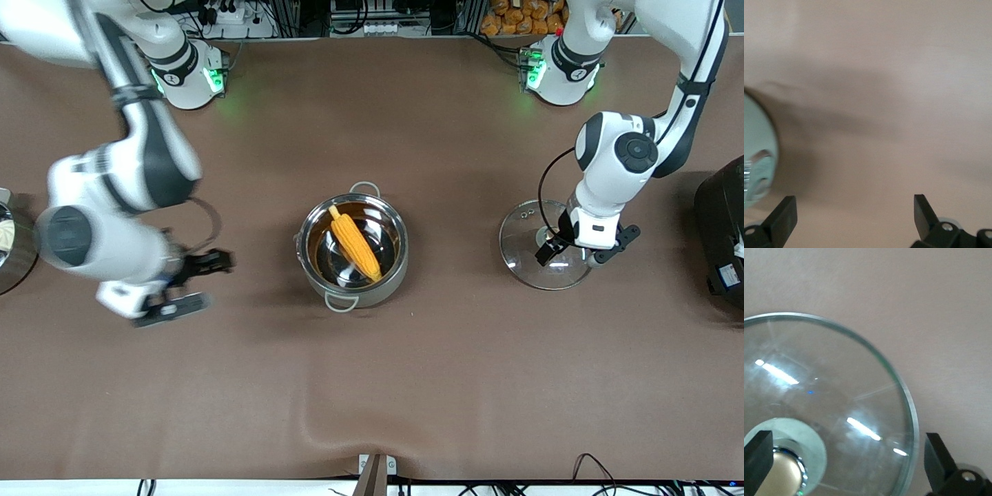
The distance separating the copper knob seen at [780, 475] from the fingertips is 0.061 meters.
